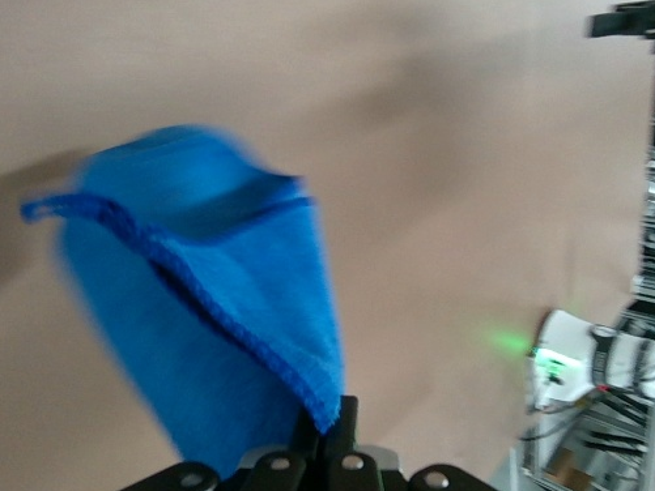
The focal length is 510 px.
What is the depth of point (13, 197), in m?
0.35
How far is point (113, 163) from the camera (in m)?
0.23
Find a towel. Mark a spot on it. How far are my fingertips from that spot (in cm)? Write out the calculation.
Where the fingertips would meet: at (327, 445), depth: about 16.4 cm
Towel: at (191, 251), depth: about 16.8 cm
Forward = object depth - fingertip depth = 16.8 - 16.4 = 0.4 cm
Right of the fingertips: about -4.6 cm
Down from the fingertips: about -6.3 cm
Total distance = sqrt(forward^2 + right^2 + down^2) = sqrt(0.4^2 + (-4.6)^2 + (-6.3)^2) = 7.8 cm
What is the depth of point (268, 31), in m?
0.47
